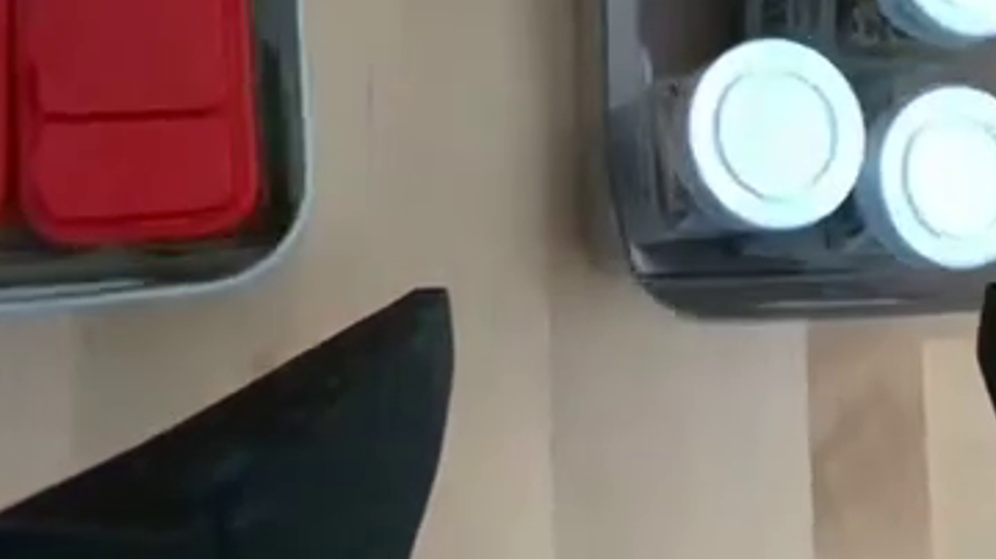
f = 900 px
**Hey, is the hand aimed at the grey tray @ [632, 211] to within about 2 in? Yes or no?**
yes

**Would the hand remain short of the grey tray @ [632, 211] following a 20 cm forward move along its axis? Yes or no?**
no

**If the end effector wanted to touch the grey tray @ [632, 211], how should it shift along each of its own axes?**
0.4 in to the left, then 1.4 in down, then 5.1 in forward

